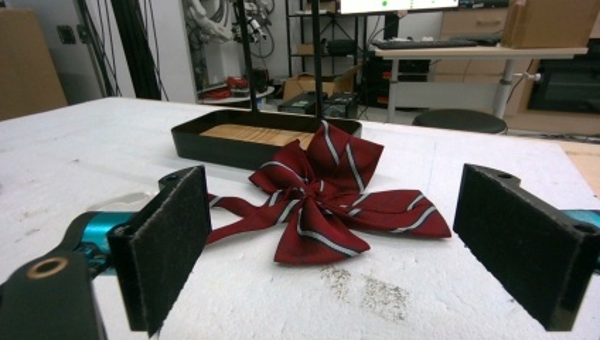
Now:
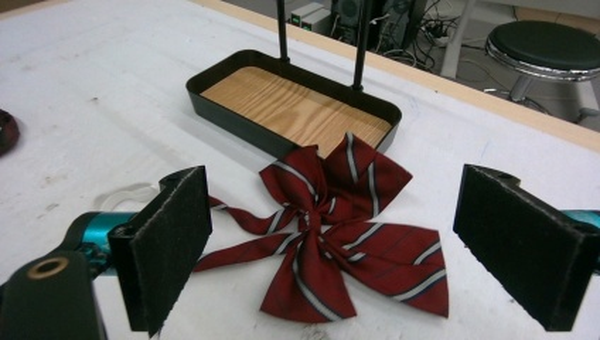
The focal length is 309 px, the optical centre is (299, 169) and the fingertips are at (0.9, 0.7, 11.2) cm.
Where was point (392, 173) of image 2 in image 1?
[367, 149]
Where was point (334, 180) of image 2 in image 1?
[318, 166]
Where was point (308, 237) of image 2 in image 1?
[307, 202]
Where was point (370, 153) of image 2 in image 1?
[344, 137]
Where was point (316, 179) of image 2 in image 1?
[302, 167]
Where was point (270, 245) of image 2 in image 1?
[273, 214]
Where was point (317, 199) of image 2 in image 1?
[307, 180]
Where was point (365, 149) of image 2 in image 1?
[340, 134]
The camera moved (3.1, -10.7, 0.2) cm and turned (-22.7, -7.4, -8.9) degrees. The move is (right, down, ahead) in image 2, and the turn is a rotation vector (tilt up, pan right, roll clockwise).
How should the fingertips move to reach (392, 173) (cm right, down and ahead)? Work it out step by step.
In image 1: (367, 149)
Lens distortion: small
Corrected for the turn = (367, 149) rotated by (22.7, 7.4, 8.9) degrees = (434, 29)
Shift in y = 29 − 173 = -144 px
Pixels from centre = 29 − 169 = -140 px
Depth = (focal length × move down − pixels from centre × move ahead) ÷ shift = (309 × (-10.7) − (-140) × 0.2) ÷ (-144) = (-3306.3 − (-28)) ÷ (-144) = -3278.3 ÷ (-144) = 22.8 cm
Right of the camera = (x − centre x) × depth ÷ focal length = (392 − 299) × 22.8 ÷ 309 = 6.9 cm
Down from the camera = (y − centre y) × depth ÷ focal length = (173 − 169) × 22.8 ÷ 309 = 0.3 cm
Offset = (right, down, depth) − fingertips = (6.9, 0.3, 22.8) − (0.9, 0.7, 11.2) = (6.0, -0.4, 11.6) cm
Is that point where the fingertips would close? no
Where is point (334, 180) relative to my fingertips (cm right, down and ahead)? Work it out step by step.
In image 1: (318, 166)
Lens distortion: small
Corrected for the turn = (318, 166) rotated by (22.7, 7.4, 8.9) degrees = (373, 42)
Shift in y = 42 − 180 = -138 px
Pixels from centre = 42 − 169 = -127 px
Depth = (focal length × move down − pixels from centre × move ahead) ÷ shift = (309 × (-10.7) − (-127) × 0.2) ÷ (-138) = (-3306.3 − (-25.4)) ÷ (-138) = -3280.9 ÷ (-138) = 23.8 cm
Right of the camera = (x − centre x) × depth ÷ focal length = (334 − 299) × 23.8 ÷ 309 = 2.7 cm
Down from the camera = (y − centre y) × depth ÷ focal length = (180 − 169) × 23.8 ÷ 309 = 0.8 cm
Offset = (right, down, depth) − fingertips = (2.7, 0.8, 23.8) − (0.9, 0.7, 11.2) = (1.8, 0.1, 12.6) cm
Is that point where the fingertips would close? no
